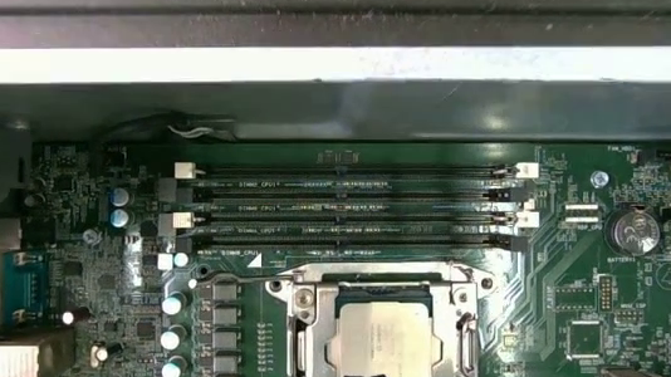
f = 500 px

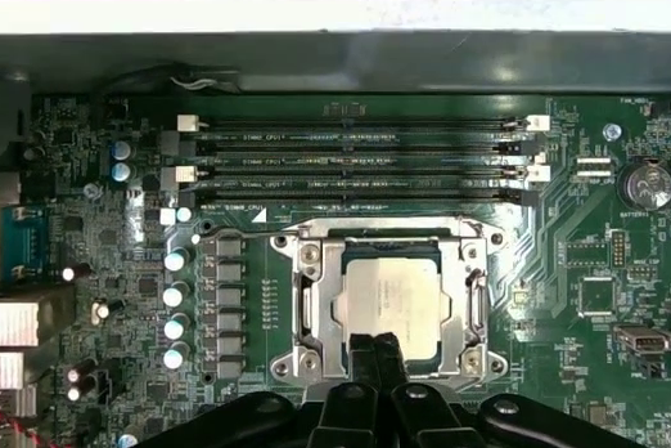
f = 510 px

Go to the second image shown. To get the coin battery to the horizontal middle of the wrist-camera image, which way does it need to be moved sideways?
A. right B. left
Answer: B
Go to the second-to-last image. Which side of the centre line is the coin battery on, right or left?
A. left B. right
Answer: B
